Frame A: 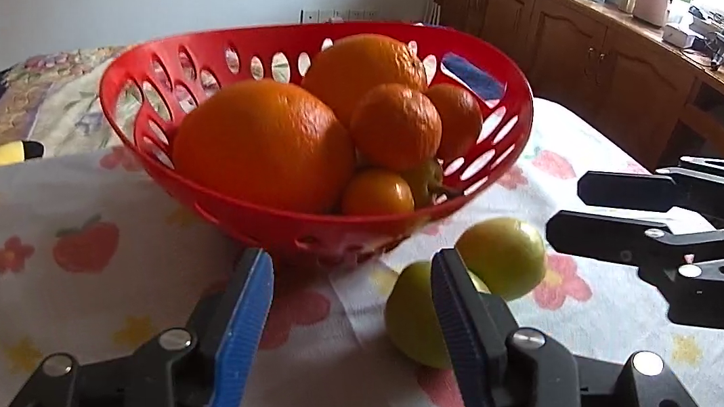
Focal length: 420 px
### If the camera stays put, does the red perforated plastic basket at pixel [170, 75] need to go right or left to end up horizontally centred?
Right.

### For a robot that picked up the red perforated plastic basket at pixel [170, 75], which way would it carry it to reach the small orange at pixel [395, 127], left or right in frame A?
Right.

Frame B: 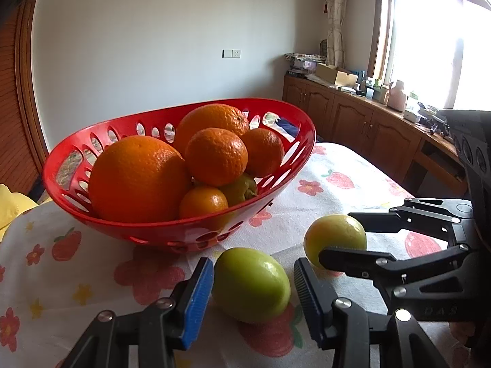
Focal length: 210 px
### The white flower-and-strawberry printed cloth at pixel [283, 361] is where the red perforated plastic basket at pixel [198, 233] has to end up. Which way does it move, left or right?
Right.

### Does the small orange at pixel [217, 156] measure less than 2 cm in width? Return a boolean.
False

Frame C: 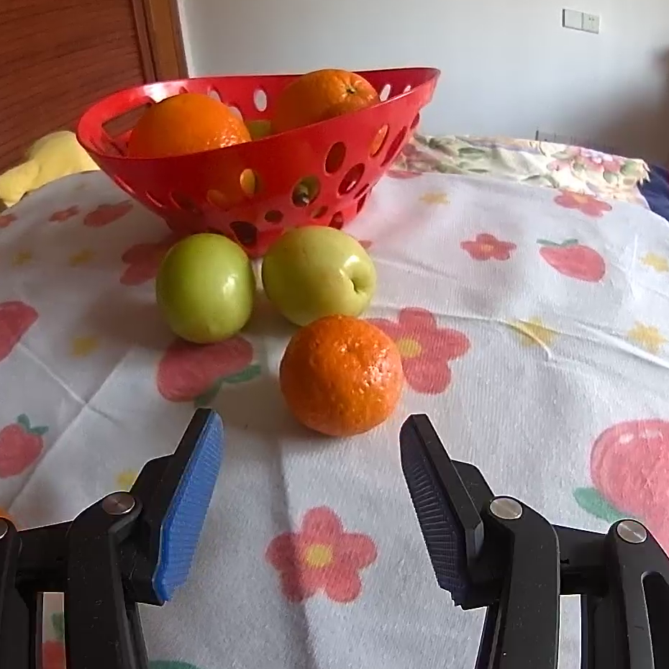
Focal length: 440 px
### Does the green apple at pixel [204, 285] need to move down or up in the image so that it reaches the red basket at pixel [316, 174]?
Up.

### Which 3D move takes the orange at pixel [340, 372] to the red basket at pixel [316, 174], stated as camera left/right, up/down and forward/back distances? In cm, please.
Left by 0.7 cm, up by 8.6 cm, forward by 6.0 cm.

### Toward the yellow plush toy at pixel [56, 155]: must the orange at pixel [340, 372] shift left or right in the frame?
Left.

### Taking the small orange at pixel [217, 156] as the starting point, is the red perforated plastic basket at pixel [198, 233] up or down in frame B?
Down.

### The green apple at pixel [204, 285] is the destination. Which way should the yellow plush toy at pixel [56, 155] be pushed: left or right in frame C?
Right.

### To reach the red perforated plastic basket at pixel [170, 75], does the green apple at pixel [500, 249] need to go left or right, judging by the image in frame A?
Left.

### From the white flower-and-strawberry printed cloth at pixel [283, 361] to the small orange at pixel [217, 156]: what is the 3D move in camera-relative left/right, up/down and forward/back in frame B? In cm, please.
Left by 4.4 cm, up by 14.1 cm, forward by 1.4 cm.

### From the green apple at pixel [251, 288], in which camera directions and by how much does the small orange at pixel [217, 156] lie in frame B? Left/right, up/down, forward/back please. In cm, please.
Left by 2.2 cm, up by 8.1 cm, forward by 1.4 cm.

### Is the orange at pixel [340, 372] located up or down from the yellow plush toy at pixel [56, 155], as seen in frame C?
Down.

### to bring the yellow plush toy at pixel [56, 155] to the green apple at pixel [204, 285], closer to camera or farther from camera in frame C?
Closer.

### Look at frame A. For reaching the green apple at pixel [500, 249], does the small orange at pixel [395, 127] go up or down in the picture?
Down.

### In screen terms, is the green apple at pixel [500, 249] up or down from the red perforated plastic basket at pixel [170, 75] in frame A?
Down.

